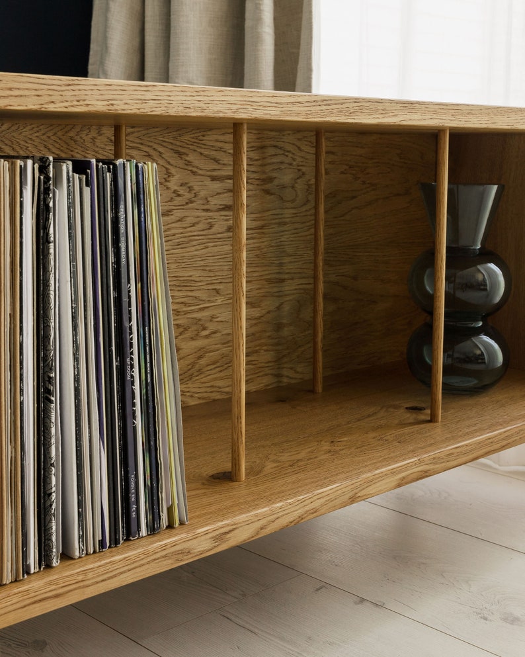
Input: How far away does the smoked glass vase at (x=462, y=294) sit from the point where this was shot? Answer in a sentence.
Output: The smoked glass vase at (x=462, y=294) has a depth from the camera of 5.3 ft.
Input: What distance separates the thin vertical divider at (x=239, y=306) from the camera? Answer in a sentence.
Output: The range from the camera to the thin vertical divider at (x=239, y=306) is 4.1 ft.
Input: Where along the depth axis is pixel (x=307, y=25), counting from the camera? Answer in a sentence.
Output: The z-distance from the camera to pixel (x=307, y=25) is 5.8 ft.
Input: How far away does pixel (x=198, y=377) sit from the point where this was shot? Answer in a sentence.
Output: As far as I can tell, pixel (x=198, y=377) is 5.2 ft from the camera.
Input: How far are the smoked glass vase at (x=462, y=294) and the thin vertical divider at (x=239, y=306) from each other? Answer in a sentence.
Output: The distance from the smoked glass vase at (x=462, y=294) to the thin vertical divider at (x=239, y=306) is 1.5 ft.
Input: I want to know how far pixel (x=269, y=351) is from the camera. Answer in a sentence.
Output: The estimated depth of pixel (x=269, y=351) from the camera is 5.5 ft.
